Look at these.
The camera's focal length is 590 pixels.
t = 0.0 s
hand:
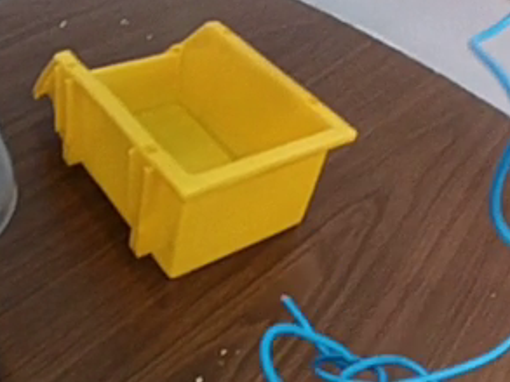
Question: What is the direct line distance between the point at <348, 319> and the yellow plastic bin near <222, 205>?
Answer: 10.1 cm.

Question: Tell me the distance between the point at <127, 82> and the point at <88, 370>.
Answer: 21.5 cm.

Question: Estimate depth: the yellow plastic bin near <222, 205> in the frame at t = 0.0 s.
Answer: 30.3 cm.

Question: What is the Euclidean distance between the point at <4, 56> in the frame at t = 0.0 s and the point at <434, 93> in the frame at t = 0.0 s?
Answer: 40.4 cm.

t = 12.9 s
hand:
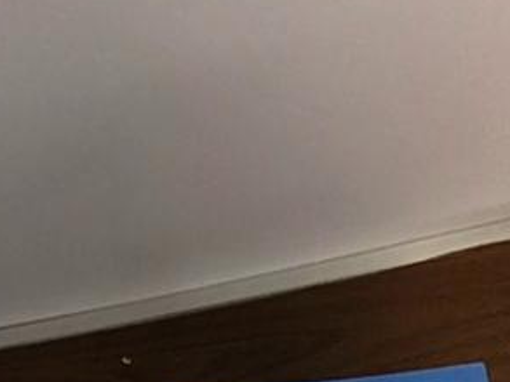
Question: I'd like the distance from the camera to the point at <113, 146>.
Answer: 38.2 cm.

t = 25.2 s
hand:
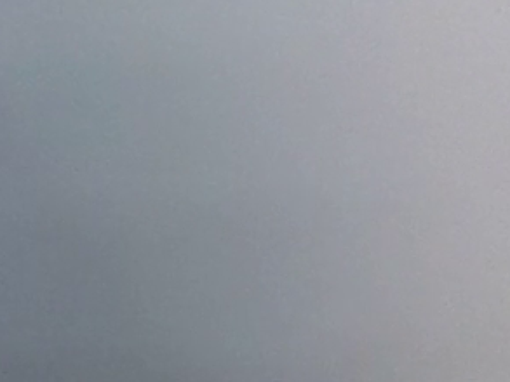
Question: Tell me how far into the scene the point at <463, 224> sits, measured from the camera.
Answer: 41.1 cm.

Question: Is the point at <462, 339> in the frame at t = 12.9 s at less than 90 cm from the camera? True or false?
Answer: True.

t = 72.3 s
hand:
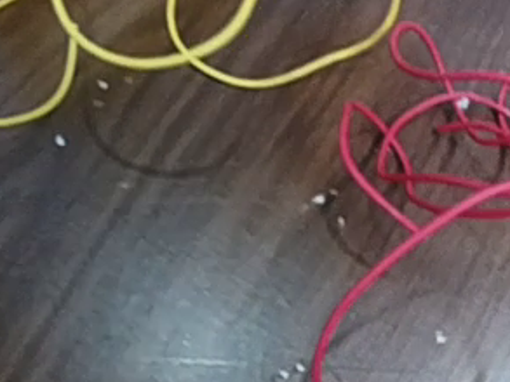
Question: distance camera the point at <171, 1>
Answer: 18.6 cm.

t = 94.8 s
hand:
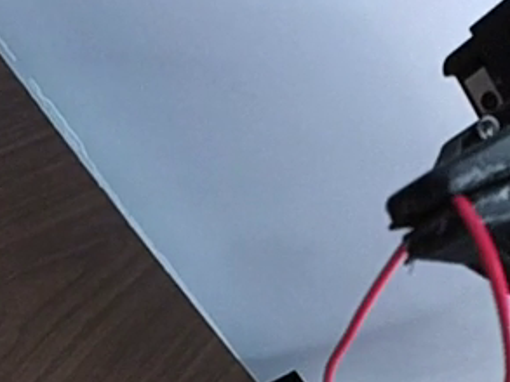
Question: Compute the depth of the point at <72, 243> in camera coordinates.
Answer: 50.2 cm.

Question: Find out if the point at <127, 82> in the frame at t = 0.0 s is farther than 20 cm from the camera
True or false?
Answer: True.

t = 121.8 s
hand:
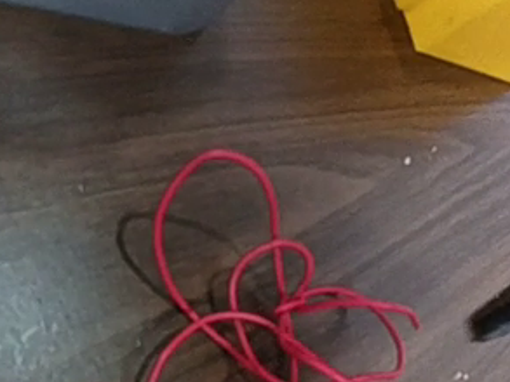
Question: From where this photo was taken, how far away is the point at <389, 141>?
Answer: 23.8 cm.

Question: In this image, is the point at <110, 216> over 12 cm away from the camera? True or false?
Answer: True.

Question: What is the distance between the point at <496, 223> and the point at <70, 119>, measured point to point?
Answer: 20.1 cm.

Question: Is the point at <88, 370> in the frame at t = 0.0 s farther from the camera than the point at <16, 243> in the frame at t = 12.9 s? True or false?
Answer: False.

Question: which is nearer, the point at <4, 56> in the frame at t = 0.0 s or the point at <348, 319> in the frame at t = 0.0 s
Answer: The point at <348, 319> in the frame at t = 0.0 s.

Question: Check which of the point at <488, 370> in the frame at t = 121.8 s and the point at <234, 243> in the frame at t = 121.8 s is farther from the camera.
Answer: The point at <488, 370> in the frame at t = 121.8 s.

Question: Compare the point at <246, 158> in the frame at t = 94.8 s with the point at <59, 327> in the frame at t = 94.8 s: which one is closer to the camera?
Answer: The point at <59, 327> in the frame at t = 94.8 s.

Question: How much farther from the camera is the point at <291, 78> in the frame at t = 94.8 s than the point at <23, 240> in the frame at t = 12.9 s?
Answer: 16.2 cm.

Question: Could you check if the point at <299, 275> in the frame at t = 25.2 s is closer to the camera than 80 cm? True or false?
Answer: True.

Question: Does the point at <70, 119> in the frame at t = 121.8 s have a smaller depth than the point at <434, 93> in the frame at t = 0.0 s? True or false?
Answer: True.

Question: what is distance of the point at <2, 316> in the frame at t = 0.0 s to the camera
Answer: 28.1 cm.

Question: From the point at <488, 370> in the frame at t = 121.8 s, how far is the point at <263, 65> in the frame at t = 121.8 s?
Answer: 15.6 cm.

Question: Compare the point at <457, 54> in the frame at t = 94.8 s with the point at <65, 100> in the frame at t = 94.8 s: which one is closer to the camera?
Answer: The point at <457, 54> in the frame at t = 94.8 s.

